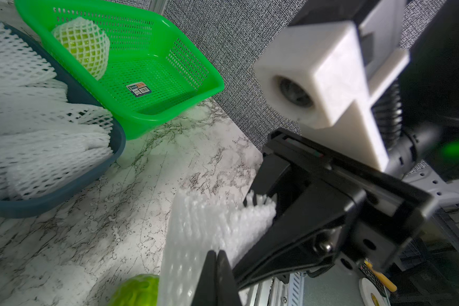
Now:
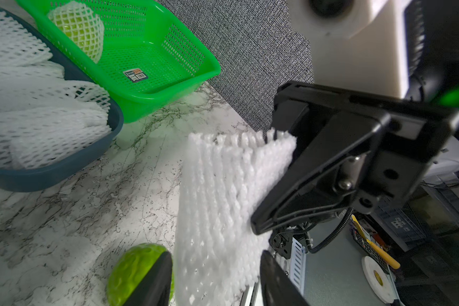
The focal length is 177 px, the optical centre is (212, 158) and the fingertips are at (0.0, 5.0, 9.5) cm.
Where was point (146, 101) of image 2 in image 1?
[148, 123]
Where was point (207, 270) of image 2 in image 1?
out of view
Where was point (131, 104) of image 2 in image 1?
[134, 125]
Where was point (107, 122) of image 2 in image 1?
[109, 144]
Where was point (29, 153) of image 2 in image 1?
[27, 180]
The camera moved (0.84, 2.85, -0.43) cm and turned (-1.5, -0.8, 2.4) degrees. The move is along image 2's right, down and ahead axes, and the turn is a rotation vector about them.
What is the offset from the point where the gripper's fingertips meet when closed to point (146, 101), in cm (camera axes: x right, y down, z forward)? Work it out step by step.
Match in image 1: (148, 123)
Lens distortion: small, but non-square pixels can throw off triangulation
Depth by eye ≈ 27.2 cm
Right of the camera ≈ -10.3 cm
Down from the camera ≈ -8.2 cm
Offset = (right, down, depth) - fingertips = (-10.3, -8.2, 27.2) - (0.0, 5.0, 9.5) = (-10.3, -13.2, 17.7) cm
If I closed now, would that point be between the fingertips? no
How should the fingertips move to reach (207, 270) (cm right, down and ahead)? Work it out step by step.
Match in image 1: out of view, so can't triangulate
Depth by eye ≈ 9.4 cm
Right of the camera ≈ -0.3 cm
Down from the camera ≈ 5.6 cm
Offset = (right, down, depth) - fingertips = (-0.3, 5.6, 9.4) - (0.0, 5.0, 9.5) = (-0.3, 0.6, -0.1) cm
If I closed now, would that point be between the fingertips? yes
